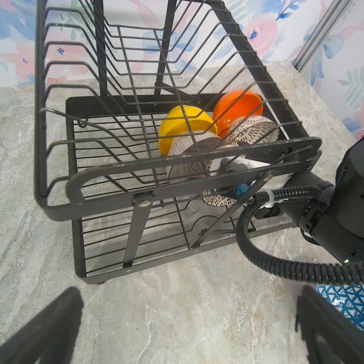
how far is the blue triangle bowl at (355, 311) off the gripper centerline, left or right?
About 27.5 cm right.
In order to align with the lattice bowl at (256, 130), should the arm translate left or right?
Looks like right.
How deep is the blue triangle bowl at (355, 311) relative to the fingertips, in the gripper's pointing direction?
That'd be 16.4 cm.
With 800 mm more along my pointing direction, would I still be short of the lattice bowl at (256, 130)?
no
